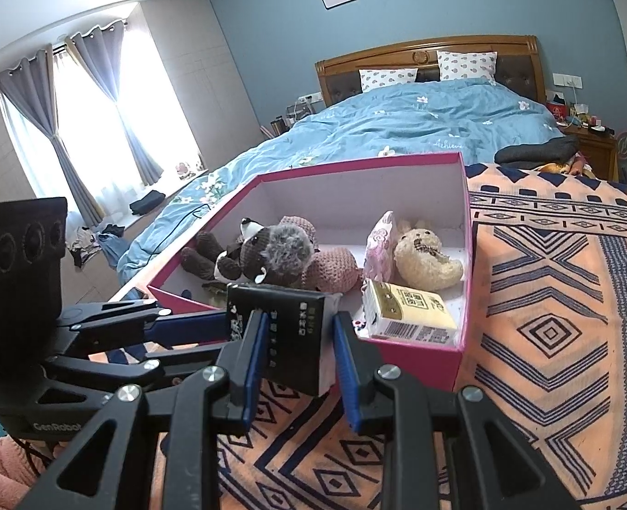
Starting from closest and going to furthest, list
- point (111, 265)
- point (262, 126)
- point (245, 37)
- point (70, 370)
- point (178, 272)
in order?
1. point (70, 370)
2. point (178, 272)
3. point (111, 265)
4. point (245, 37)
5. point (262, 126)

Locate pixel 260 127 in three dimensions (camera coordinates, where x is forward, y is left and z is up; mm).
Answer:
(2955, 596, 1459)

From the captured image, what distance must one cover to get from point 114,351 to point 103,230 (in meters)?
2.073

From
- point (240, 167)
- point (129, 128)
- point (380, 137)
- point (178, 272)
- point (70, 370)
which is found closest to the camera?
point (70, 370)

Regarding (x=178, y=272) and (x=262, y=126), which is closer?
(x=178, y=272)

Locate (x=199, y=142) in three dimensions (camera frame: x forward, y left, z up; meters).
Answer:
(2.449, 1.105, 1.098)

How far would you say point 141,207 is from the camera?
2.066 metres

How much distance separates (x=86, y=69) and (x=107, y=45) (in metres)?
0.320

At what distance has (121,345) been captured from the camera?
0.464 ft

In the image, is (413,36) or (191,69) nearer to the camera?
(413,36)

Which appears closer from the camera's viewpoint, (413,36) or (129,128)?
(413,36)

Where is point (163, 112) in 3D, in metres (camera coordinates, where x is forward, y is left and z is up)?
(2.161, 1.420, 1.363)

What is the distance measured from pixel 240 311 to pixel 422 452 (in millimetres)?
112

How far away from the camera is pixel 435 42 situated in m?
1.374

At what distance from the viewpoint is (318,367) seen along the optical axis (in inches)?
4.49

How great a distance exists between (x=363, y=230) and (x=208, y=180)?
3.594 ft

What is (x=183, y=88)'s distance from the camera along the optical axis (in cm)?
216.4

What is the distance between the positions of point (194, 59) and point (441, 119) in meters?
2.504

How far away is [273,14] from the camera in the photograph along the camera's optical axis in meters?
1.896

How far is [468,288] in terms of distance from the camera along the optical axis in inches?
5.58

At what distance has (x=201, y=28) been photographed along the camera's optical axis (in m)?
2.099

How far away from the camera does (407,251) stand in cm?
24.9

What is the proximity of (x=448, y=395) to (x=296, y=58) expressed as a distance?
2.769m
